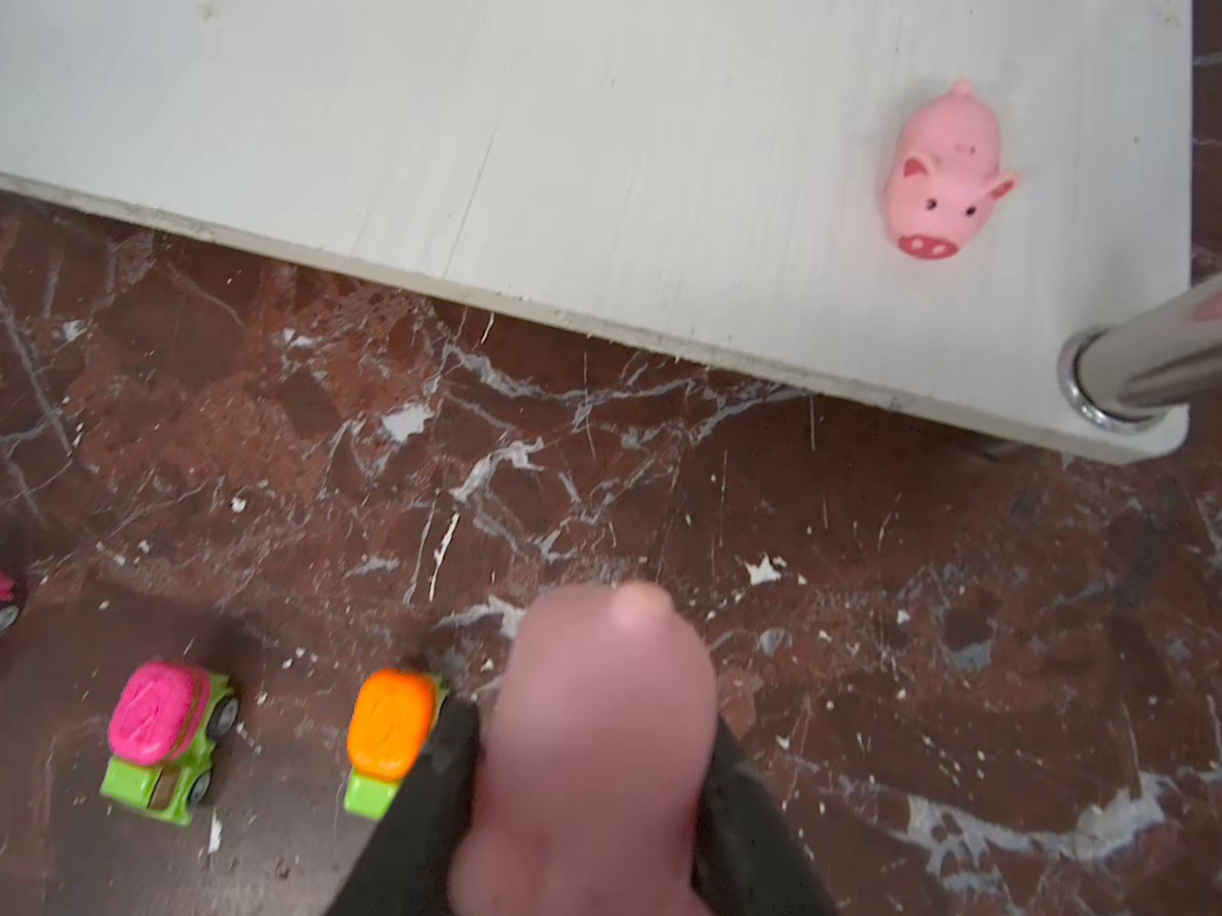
**hey, in this photo is the small pink plastic pig on the left or right side of the green car at [175, 714]?**
Right

**Getting the green car at [175, 714] to the orange-topped car at [399, 698] means moving it which way on screen, right or left?**
Right

**is the small pink plastic pig down or up from the green car at [175, 714] in the frame**
Up

**Is the 0.07 m finger gap too small to fit the green car at [175, 714]?**
Nope

**In the photo, compared with the orange-topped car at [399, 698], is the small pink plastic pig down or up?**
Up

